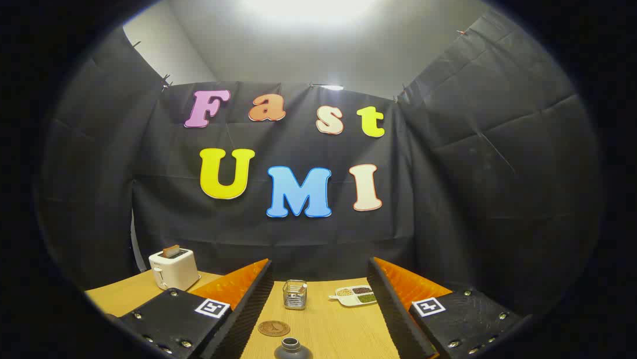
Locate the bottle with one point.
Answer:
(294,358)

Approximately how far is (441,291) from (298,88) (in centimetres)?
128.2

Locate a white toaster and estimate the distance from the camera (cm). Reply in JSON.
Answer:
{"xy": [173, 268], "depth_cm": 44.4}

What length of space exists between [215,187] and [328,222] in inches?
24.38

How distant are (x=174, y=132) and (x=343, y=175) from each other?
3.715 feet

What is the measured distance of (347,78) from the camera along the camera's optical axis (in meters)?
2.289

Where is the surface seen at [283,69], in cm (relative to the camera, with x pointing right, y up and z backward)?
(-49.2, 177.3, -221.7)

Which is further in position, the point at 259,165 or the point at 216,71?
the point at 216,71

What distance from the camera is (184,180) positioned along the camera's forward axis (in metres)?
0.890

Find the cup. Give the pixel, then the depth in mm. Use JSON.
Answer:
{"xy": [294, 294], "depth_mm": 507}

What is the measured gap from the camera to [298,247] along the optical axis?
85.2 cm

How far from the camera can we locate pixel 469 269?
0.479 metres

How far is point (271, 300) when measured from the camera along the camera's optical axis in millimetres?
530

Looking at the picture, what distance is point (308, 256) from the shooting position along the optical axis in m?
0.845

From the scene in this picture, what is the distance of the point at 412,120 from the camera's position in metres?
1.006

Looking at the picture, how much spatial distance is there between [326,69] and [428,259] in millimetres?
2617

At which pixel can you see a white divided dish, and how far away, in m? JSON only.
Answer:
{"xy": [356, 296], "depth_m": 0.545}

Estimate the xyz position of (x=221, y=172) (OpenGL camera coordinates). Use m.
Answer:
(-0.515, 0.045, -0.924)

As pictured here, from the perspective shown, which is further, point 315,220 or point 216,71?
point 216,71

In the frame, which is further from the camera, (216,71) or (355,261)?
(216,71)

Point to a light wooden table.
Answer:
(347, 342)

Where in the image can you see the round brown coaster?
(273, 328)

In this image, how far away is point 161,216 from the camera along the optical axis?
32.66 inches
